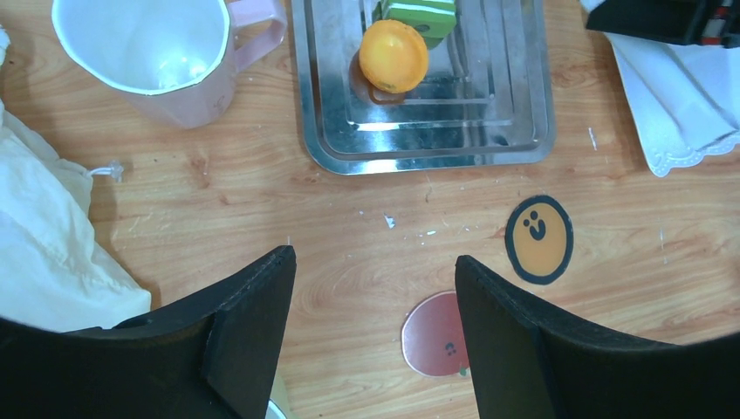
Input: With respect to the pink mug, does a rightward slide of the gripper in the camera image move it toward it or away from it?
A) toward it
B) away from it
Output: B
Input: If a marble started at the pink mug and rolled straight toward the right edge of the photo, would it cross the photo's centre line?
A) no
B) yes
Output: B
